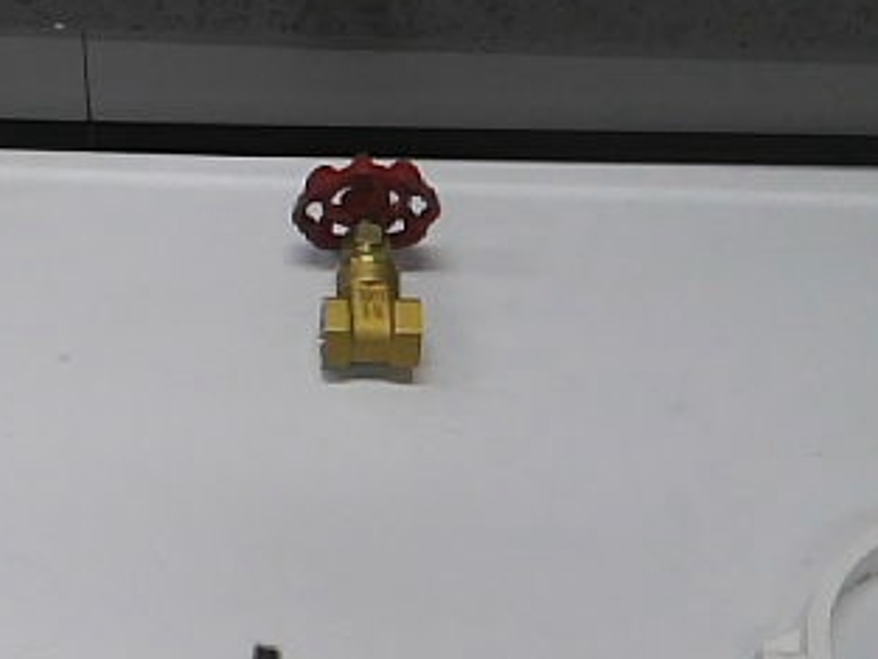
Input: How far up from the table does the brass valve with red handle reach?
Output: Around 3.7 centimeters
